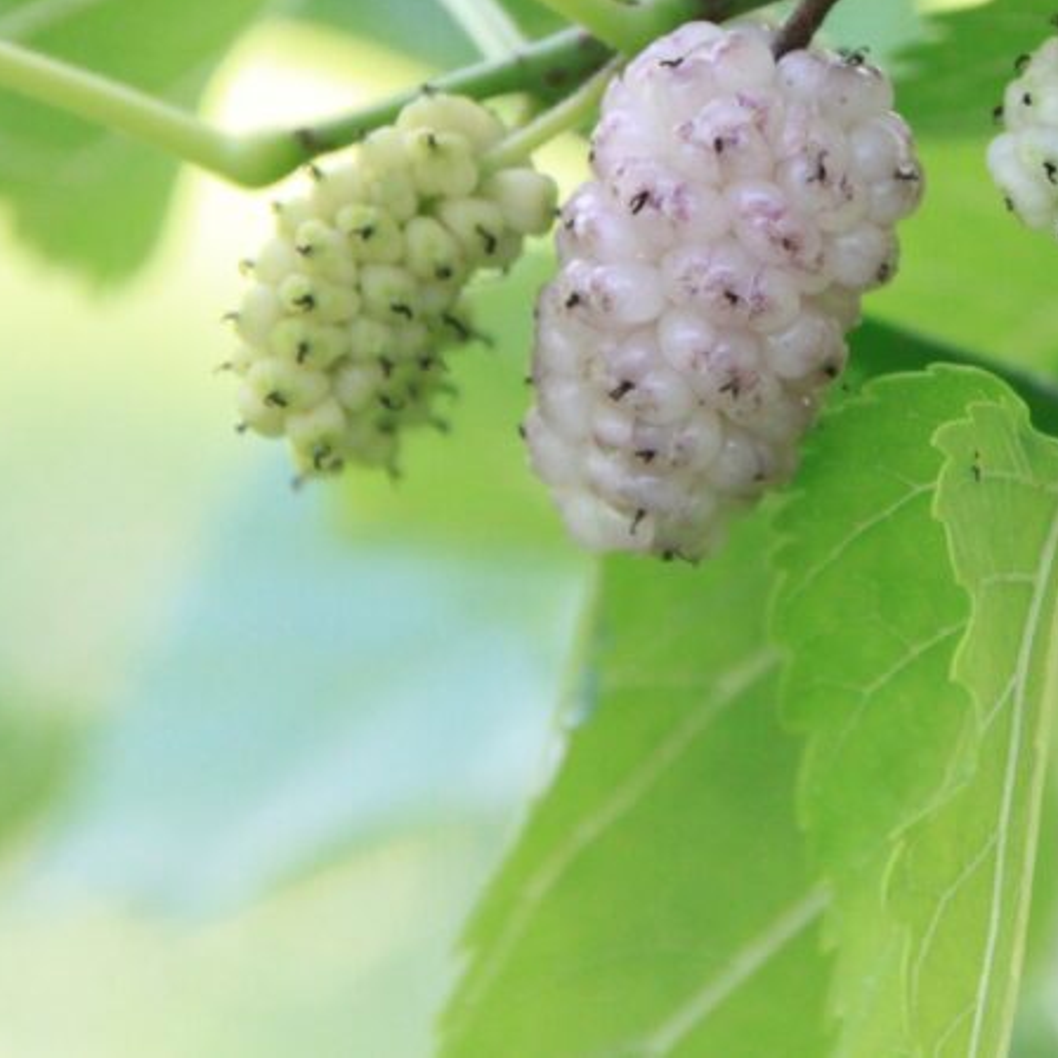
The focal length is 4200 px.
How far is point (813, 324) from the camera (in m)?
0.181
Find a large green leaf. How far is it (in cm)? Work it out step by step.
Pixel: (891, 688)
Opposite edges: (891, 379), (891, 1052)
Span in the image = 1052 − 379 = 673 px
True span ≈ 3.0 cm
Distance = focal length × true span / span in the image = 4200 × 3.0 / 673 = 18.7 cm
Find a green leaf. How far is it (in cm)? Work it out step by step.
Pixel: (1000, 763)
Opposite edges: (938, 1054), (1019, 407)
Span in the image = √((1019 − 938)² + (1054 − 407)²) = 652 px
True span ≈ 2.7 cm
Distance = focal length × true span / span in the image = 4200 × 2.7 / 652 = 17.4 cm
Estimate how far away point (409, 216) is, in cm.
19.1
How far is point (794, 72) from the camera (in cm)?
18.1
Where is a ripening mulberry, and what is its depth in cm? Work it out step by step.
Pixel: (707, 284)
Opposite edges: (605, 549), (799, 55)
Span in the image = √((799 − 605)² + (549 − 55)²) = 531 px
True span ≈ 2.3 cm
Distance = focal length × true span / span in the image = 4200 × 2.3 / 531 = 18.2 cm
